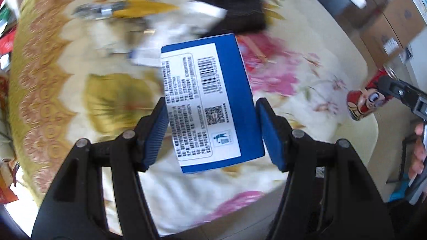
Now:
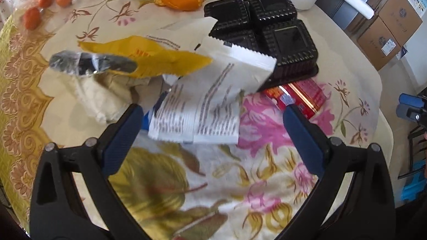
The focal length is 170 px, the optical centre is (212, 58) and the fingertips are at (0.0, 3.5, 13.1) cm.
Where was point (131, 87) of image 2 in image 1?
[130, 31]
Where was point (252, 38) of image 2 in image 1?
out of view
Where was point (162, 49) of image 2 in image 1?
[151, 1]
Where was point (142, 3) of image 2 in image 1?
out of view
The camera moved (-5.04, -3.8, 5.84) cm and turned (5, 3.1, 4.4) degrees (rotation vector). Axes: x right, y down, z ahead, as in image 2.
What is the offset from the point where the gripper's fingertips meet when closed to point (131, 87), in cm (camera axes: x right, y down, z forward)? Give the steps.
Same point in image 1: (130, 31)
Lens distortion: too large to triangulate
Depth by eye ≈ 15.8 cm
Right of the camera ≈ -8.3 cm
Down from the camera ≈ 2.9 cm
Offset = (right, down, depth) - fingertips = (-8.3, 2.9, 15.8) - (0.0, 3.5, 13.1) = (-8.3, -0.6, 2.7) cm
Is that point where the fingertips would close? no
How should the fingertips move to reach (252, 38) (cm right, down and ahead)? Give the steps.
Same point in image 1: out of view, so can't triangulate
Depth by eye ≈ 15.1 cm
Right of the camera ≈ 3.7 cm
Down from the camera ≈ -1.9 cm
Offset = (right, down, depth) - fingertips = (3.7, -1.9, 15.1) - (0.0, 3.5, 13.1) = (3.7, -5.4, 2.0) cm
Is that point where the fingertips would close? no
